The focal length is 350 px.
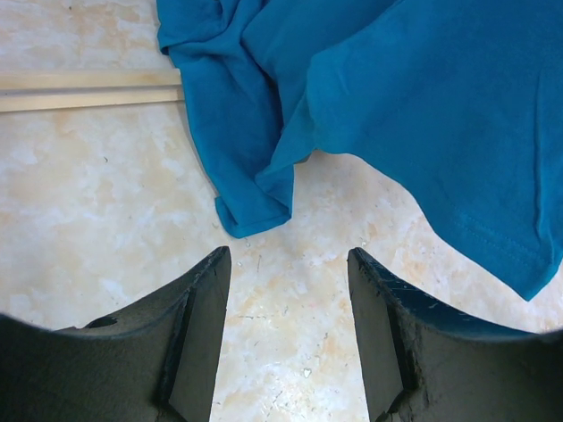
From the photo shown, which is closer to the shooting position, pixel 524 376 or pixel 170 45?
pixel 524 376

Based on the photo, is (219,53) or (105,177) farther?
(219,53)

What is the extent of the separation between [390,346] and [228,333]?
272 millimetres

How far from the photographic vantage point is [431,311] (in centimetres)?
8.2

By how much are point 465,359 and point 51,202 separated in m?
0.35

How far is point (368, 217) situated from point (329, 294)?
0.13 meters

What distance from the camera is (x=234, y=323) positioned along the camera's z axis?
0.34 meters

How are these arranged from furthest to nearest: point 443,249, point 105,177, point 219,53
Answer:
1. point 443,249
2. point 219,53
3. point 105,177

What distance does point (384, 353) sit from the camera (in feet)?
0.30

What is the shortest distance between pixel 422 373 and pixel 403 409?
1.8cm

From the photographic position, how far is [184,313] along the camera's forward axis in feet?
0.29

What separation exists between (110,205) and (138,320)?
0.29 m

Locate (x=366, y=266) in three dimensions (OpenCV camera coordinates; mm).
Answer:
(30, 19, 121)

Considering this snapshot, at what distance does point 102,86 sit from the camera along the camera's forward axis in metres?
0.36

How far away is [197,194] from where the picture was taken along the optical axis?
37.3 cm

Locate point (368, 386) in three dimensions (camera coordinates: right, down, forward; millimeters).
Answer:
(28, 57, 112)

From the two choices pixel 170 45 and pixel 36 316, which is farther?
pixel 170 45

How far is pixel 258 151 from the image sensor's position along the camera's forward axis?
0.41 m

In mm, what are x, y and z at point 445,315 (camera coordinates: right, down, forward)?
(38, 24, 79)

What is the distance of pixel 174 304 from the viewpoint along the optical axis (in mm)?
88

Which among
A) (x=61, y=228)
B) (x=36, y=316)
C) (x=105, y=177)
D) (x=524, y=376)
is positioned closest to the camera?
(x=524, y=376)

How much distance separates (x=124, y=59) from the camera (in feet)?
1.29

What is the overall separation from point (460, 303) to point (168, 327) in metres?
0.49
